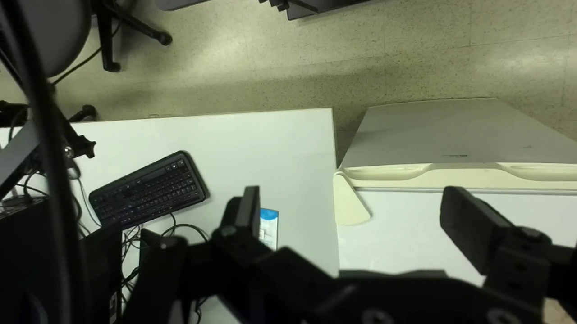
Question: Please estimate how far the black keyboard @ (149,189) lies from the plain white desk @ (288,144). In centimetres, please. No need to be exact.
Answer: 52 cm.

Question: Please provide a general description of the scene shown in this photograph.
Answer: The photograph looks down on white work surfaces in an indoor space with a pale, speckled floor. Input equipment and dark cables rest toward the left, and a grey and off-white piece of equipment stands at the right. Black gripper parts are visible along the lower edge of the view.

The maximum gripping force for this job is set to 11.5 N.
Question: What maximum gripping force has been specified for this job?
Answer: 11.5 N

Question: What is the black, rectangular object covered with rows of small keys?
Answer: It is a computer keyboard.

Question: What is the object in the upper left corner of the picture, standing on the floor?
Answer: It is an office chair with a dark wheeled base.

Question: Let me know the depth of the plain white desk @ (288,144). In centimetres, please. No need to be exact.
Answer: 84 cm.

